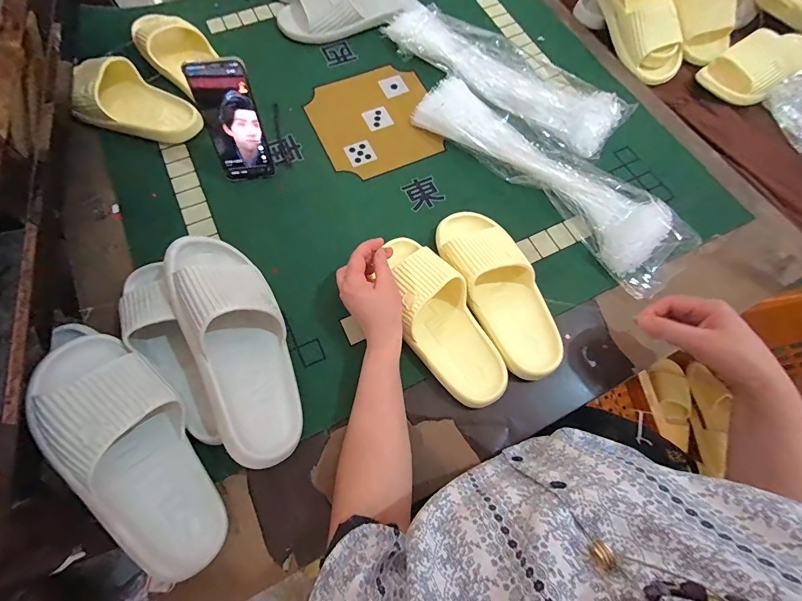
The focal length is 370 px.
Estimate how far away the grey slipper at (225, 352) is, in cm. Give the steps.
Edges: (196, 236), (279, 463)
Physical size across the line of sight ≈ 28.7 cm
Size in pixels = √((279 − 196)² + (463 − 236)²) = 242 px
Depth = focal length × physical size ÷ size in pixels = 370 × 28.7 ÷ 242 = 43.9 cm
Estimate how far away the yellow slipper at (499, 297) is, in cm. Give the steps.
Edges: (458, 212), (550, 373)
Physical size across the line of sight ≈ 24.8 cm
Size in pixels = √((550 − 458)² + (373 − 212)²) = 185 px
Depth = focal length × physical size ÷ size in pixels = 370 × 24.8 ÷ 185 = 49.6 cm
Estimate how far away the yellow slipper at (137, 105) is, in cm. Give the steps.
Edges: (71, 84), (202, 118)
Physical size across the line of sight ≈ 21.4 cm
Size in pixels = √((202 − 71)² + (118 − 84)²) = 135 px
Depth = focal length × physical size ÷ size in pixels = 370 × 21.4 ÷ 135 = 58.7 cm
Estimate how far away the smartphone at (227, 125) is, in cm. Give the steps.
Edges: (211, 60), (246, 178)
Physical size across the line of sight ≈ 17.4 cm
Size in pixels = √((246 − 211)² + (178 − 60)²) = 123 px
Depth = focal length × physical size ÷ size in pixels = 370 × 17.4 ÷ 123 = 52.3 cm
